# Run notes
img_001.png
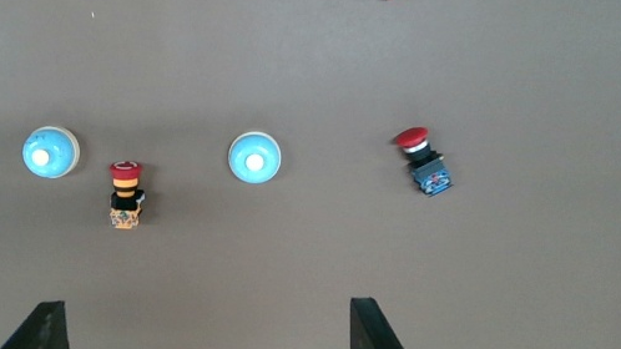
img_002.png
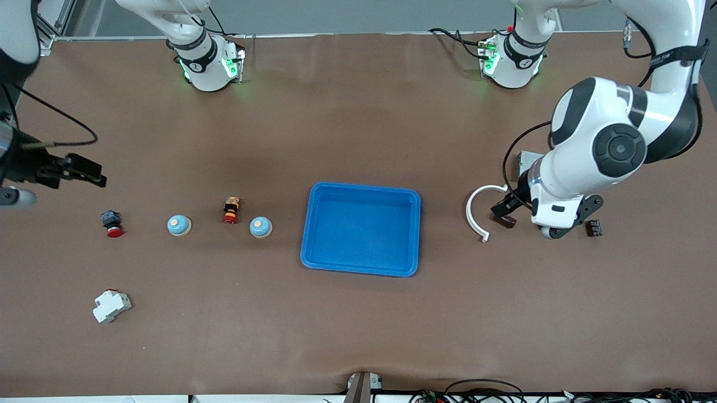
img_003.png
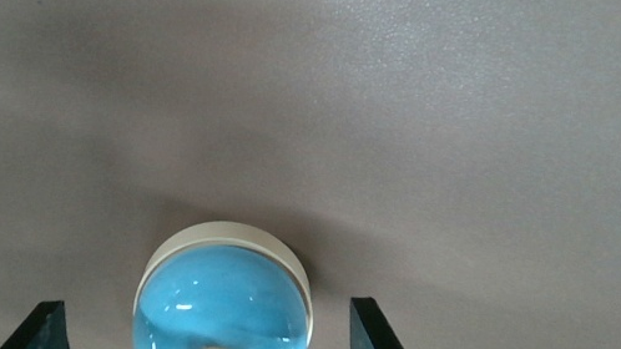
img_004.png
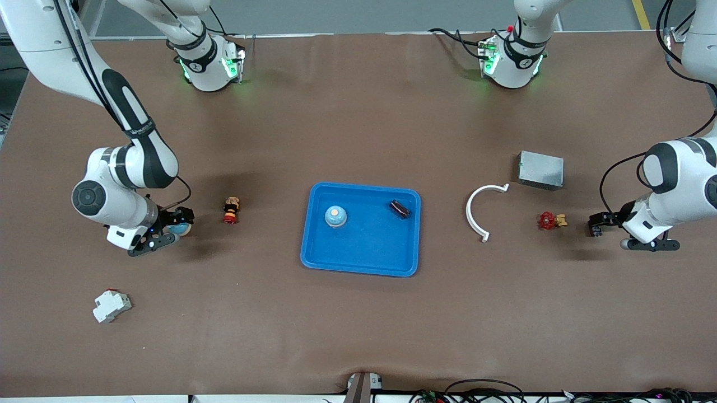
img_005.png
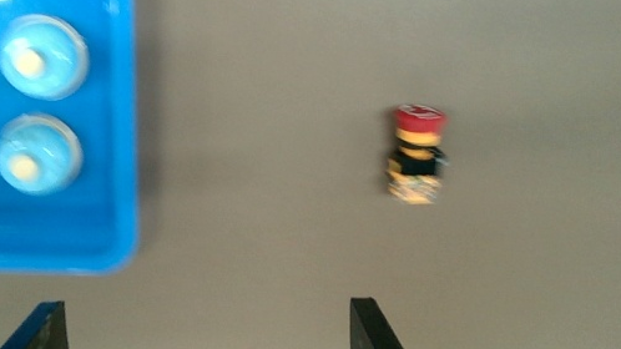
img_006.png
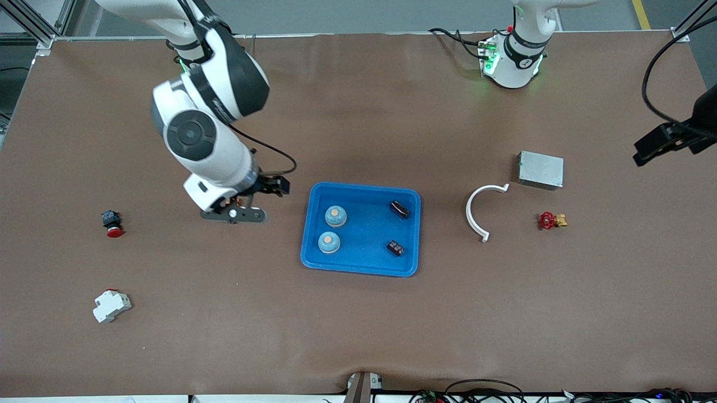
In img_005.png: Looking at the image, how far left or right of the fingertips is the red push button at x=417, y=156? 15.9 centimeters right.
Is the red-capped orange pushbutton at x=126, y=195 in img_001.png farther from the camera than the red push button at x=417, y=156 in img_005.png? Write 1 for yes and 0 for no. 1
